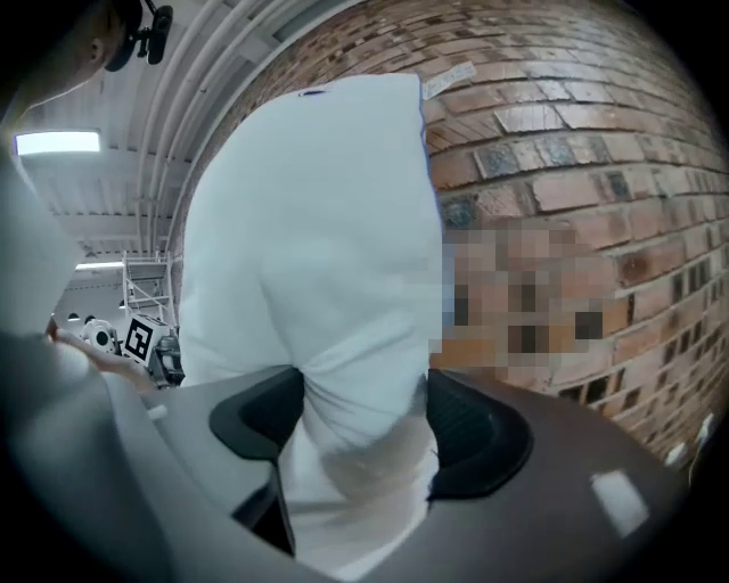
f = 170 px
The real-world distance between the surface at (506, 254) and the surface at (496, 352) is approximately 12.9 cm.
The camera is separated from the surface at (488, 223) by 18.4 cm.
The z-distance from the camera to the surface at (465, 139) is 17.9 cm.
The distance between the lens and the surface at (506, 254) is 17.8 cm.
